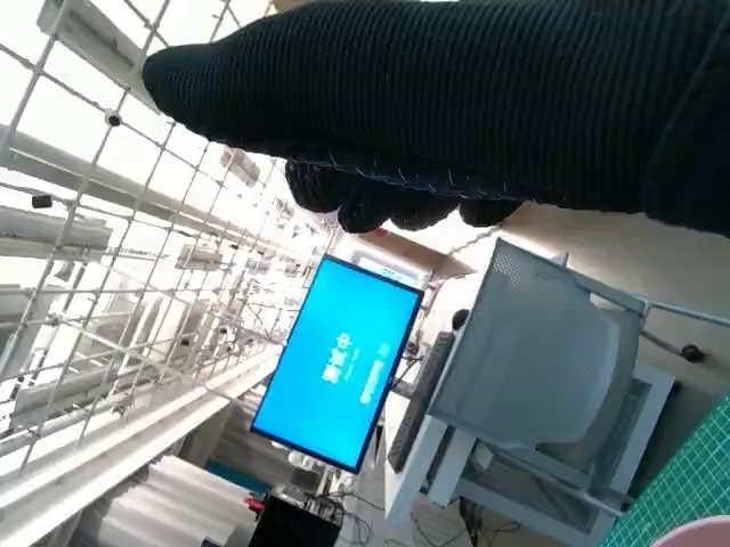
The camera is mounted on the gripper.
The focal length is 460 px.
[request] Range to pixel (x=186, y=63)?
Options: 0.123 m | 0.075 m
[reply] 0.075 m
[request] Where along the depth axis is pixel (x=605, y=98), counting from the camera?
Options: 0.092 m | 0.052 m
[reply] 0.052 m
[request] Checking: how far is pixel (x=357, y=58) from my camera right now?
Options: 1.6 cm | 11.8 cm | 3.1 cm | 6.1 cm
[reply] 6.1 cm
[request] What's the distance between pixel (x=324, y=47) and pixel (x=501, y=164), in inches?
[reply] 1.1 in
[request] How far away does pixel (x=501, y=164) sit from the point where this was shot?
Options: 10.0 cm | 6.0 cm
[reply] 6.0 cm
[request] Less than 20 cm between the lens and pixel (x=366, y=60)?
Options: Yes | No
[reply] Yes
